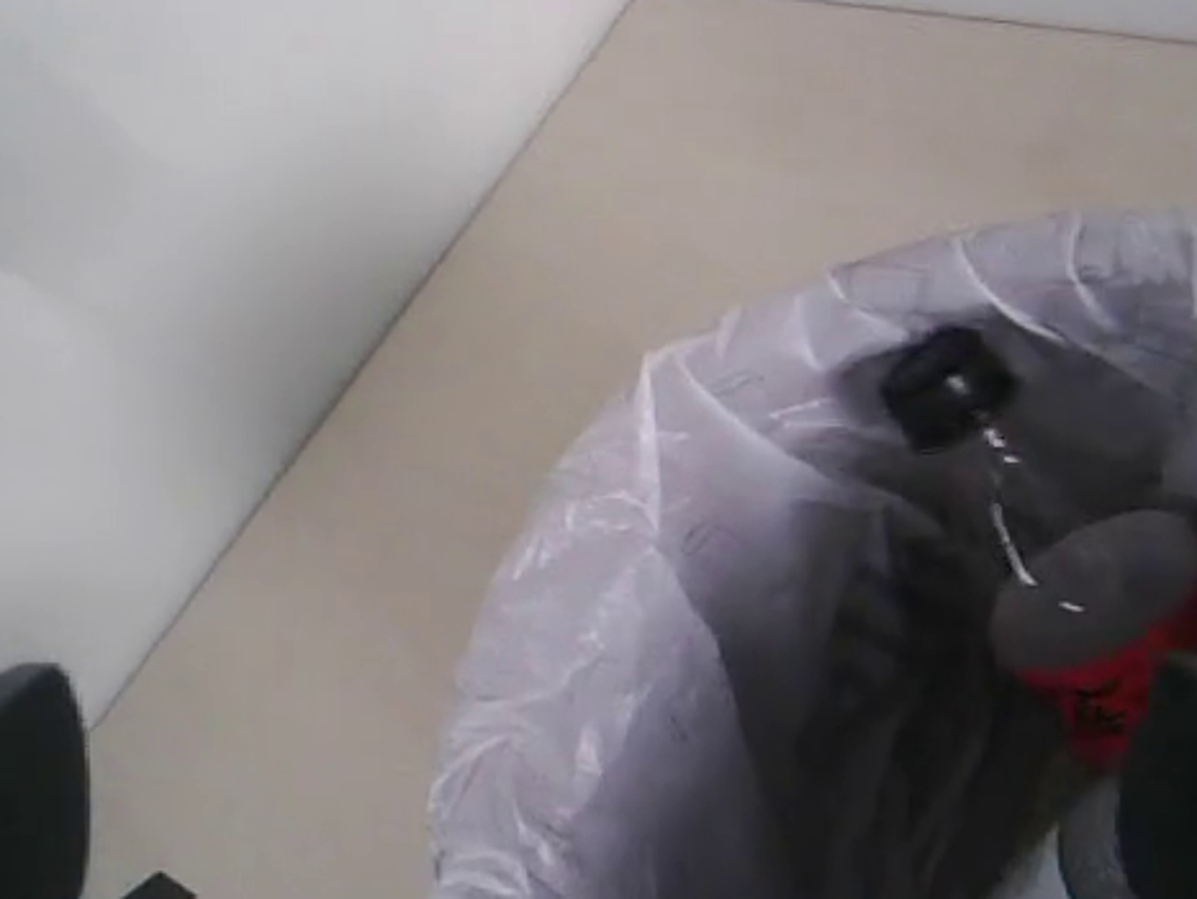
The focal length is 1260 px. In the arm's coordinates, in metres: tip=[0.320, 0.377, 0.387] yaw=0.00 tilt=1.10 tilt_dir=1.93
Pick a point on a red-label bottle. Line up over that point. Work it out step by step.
Red-label bottle: pixel (1116, 666)
Going straight down, the gripper lands: below the picture
Offset right in the picture ~ 0.007 m
Offset up in the picture ~ 0.090 m
Picture right, in the arm's axes = (cos(yaw), sin(yaw)) = (cos(0.00), sin(0.00)) = (1.000, 0.000)
Picture up, in the arm's axes = (-sin(yaw), cos(yaw)) = (0.000, 1.000)
Move = offset right * picture right + offset up * picture up = 0.007 * (1.000, 0.000) + 0.090 * (0.000, 1.000) = (0.007, 0.090) m
Goal = tip + move = (0.320, 0.377) + (0.007, 0.090) = (0.327, 0.467) m
Length of the move = sqrt(0.007**2 + 0.090**2) = 0.090 m
Already lined up (within 0.02 m)? 0.090 >= 0.02, so no
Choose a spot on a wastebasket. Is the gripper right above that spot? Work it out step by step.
Wastebasket: pixel (640, 620)
Going straight down, the gripper lands: below the picture
Offset right in the picture ~ -0.105 m
Offset up in the picture ~ 0.116 m
Picture right, in the arm's axes = (cos(yaw), sin(yaw)) = (cos(0.00), sin(0.00)) = (1.000, 0.000)
Picture up, in the arm's axes = (-sin(yaw), cos(yaw)) = (0.000, 1.000)
Move = offset right * picture right + offset up * picture up = -0.105 * (1.000, 0.000) + 0.116 * (0.000, 1.000) = (-0.105, 0.116) m
Goal = tip + move = (0.320, 0.377) + (-0.105, 0.116) = (0.215, 0.493) m
Length of the move = sqrt((-0.105)**2 + 0.116**2) = 0.156 m
Lined up (within 0.02 m)? 0.156 >= 0.02, so no
